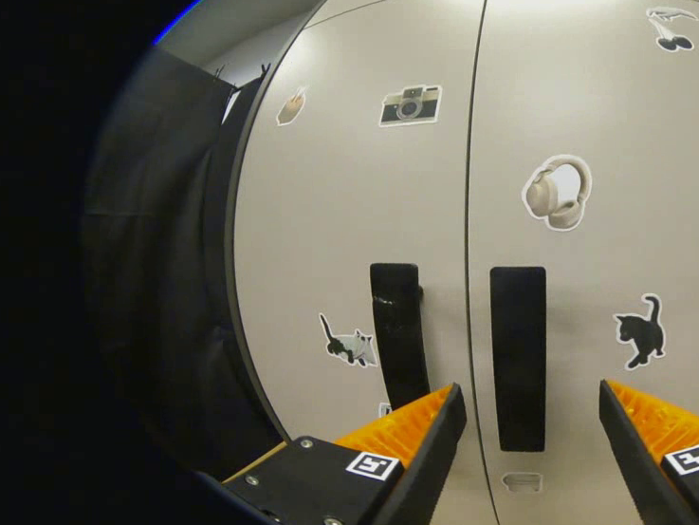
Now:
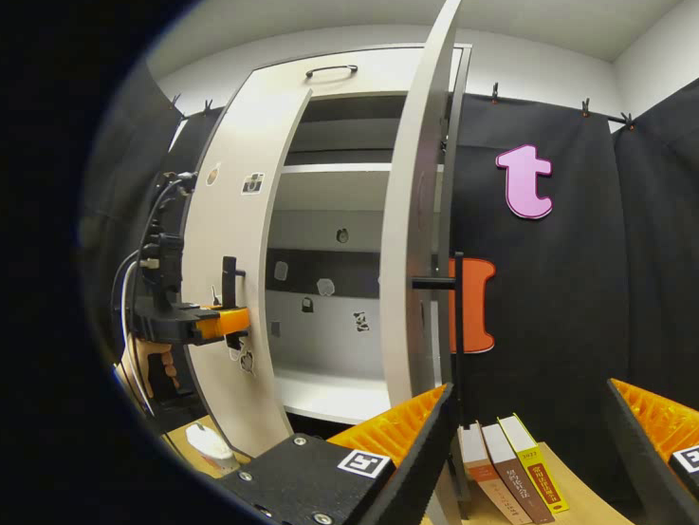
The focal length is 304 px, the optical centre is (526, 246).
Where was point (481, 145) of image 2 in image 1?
hidden
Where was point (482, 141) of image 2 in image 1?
hidden
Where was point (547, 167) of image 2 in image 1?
out of view
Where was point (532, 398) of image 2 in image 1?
hidden
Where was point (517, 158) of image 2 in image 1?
hidden
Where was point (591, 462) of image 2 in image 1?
out of view
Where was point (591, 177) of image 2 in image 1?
out of view
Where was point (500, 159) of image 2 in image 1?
hidden
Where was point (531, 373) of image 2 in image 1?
hidden
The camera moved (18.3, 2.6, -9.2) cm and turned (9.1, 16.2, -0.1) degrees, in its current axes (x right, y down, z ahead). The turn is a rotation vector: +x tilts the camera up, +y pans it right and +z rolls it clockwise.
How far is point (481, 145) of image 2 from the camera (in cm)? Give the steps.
Same point in image 1: hidden, so can't triangulate
Depth by eye ≈ 107.6 cm
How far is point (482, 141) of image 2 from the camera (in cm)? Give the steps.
Same point in image 1: hidden, so can't triangulate
Depth by eye ≈ 108.2 cm
